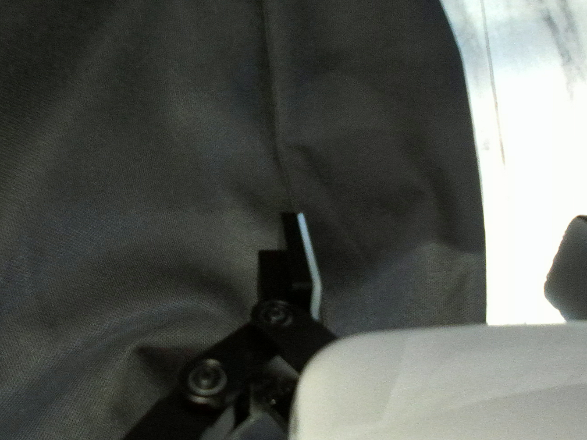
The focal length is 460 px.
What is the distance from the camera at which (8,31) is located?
0.144 meters

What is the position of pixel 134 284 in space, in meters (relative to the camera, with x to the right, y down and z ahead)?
(-0.056, 0.023, 0.159)

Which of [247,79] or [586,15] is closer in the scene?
[247,79]

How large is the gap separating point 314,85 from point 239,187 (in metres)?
0.051

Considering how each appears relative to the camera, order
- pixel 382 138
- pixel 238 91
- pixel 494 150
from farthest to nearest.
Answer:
pixel 494 150
pixel 382 138
pixel 238 91

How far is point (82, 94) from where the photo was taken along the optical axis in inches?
6.02

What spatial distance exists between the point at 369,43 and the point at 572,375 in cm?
15.4

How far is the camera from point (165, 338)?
6.38 inches

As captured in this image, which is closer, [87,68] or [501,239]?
[87,68]

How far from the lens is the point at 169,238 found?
0.163 metres

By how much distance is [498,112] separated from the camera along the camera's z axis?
8.57 inches

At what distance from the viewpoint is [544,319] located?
0.235 metres

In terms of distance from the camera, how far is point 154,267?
161 mm

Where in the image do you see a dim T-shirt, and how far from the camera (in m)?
[136,161], 0.161 m

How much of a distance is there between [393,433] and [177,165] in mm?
126

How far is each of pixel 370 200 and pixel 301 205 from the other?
1.19 inches

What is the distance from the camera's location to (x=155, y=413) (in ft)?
0.285

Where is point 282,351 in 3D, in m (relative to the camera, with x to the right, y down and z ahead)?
(-0.002, 0.026, 0.093)
